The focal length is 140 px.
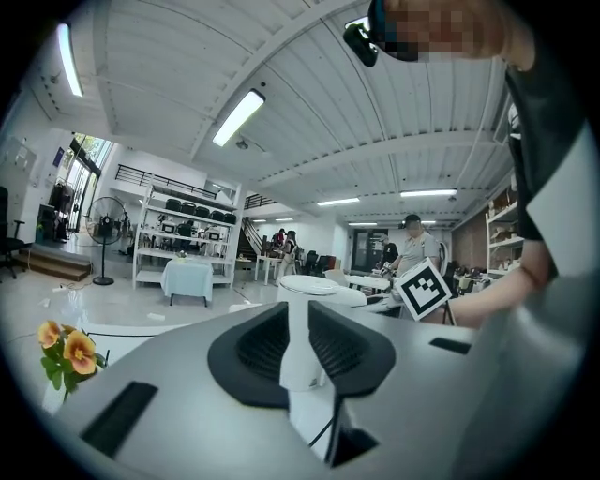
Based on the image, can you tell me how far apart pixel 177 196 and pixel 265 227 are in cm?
367.5

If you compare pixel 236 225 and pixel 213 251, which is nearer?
pixel 236 225

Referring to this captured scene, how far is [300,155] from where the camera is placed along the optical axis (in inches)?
98.73

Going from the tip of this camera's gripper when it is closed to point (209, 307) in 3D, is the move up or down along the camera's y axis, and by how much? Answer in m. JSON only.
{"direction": "down", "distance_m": 1.044}

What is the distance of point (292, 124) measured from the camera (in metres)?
1.769

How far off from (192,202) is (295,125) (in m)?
2.588

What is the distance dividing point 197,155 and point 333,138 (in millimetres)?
2911

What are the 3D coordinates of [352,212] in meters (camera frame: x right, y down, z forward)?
(1.887, -0.842, 4.786)

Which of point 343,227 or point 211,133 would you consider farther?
point 343,227

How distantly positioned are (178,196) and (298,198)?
3.463m

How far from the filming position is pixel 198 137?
1.789 meters

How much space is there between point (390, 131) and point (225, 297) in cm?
384.1

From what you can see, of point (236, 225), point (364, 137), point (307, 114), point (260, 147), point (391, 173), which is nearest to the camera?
point (307, 114)

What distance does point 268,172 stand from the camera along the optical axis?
3.319 metres

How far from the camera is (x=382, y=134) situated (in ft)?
5.421

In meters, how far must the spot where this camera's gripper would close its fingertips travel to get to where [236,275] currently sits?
3.967

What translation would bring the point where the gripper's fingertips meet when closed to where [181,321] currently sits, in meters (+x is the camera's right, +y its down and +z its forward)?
(-1.451, 0.996, 1.175)

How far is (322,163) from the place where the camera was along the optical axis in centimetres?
251.8

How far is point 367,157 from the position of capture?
6.704 ft

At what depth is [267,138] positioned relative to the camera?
2.105 meters

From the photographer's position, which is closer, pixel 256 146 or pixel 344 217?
pixel 256 146

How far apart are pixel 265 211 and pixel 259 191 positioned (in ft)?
4.942

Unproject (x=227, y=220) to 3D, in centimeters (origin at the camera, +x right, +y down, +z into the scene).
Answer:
(-156.4, -33.6, 290.2)

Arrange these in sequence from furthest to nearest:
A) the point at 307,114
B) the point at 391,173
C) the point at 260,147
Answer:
the point at 391,173 → the point at 260,147 → the point at 307,114

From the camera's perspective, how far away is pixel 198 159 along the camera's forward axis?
101.51 inches

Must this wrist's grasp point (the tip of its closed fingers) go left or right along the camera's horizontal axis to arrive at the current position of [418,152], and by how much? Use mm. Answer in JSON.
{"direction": "right", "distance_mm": 1989}

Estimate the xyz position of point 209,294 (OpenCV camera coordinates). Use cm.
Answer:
(-130.3, 86.2, 178.2)
